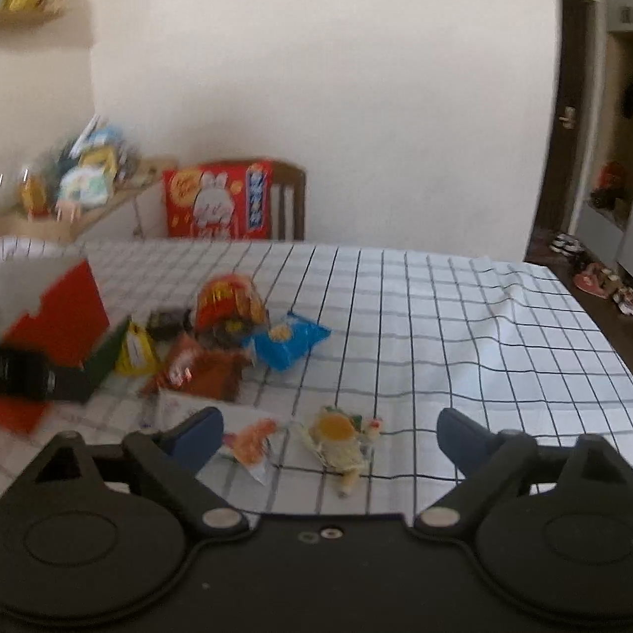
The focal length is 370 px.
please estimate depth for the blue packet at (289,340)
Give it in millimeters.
379 mm

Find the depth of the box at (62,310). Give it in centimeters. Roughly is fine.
34 cm

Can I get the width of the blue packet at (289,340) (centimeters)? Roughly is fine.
4 cm

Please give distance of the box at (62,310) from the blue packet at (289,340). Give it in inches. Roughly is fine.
11 in

